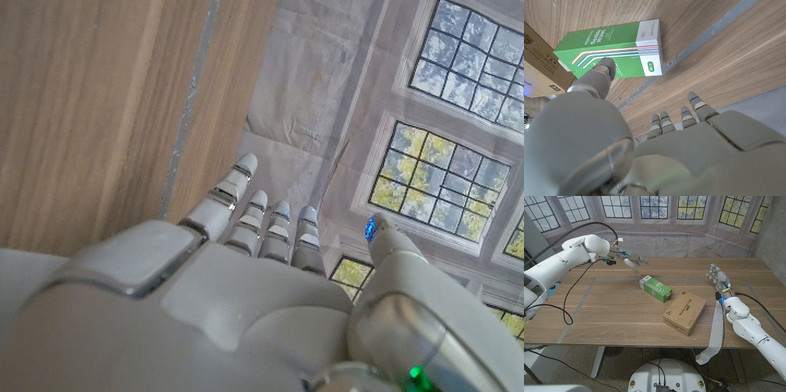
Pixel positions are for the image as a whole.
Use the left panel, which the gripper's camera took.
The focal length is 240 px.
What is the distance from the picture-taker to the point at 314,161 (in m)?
0.490

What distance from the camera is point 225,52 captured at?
0.305m

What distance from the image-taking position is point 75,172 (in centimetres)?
14.8

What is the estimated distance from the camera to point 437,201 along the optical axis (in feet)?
1.530

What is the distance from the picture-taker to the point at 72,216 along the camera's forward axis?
0.502 feet

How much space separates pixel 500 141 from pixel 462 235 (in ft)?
0.645

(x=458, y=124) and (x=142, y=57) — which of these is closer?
(x=142, y=57)

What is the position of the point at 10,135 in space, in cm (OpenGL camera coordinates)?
(-10.0, 2.2, -11.2)

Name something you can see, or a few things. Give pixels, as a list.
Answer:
- window backdrop [482, 143]

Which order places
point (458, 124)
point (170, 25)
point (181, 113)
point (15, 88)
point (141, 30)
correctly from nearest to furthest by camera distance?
point (15, 88), point (141, 30), point (170, 25), point (181, 113), point (458, 124)

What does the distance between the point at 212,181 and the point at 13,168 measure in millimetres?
285

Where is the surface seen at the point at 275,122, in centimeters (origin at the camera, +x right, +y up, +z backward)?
(3.1, 14.0, -50.4)

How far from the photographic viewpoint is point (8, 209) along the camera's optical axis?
119mm

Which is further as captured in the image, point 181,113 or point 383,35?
point 383,35

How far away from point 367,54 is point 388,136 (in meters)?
0.155

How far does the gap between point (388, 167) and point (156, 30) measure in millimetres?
443

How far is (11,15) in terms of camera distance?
10.2 centimetres

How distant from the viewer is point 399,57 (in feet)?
1.501
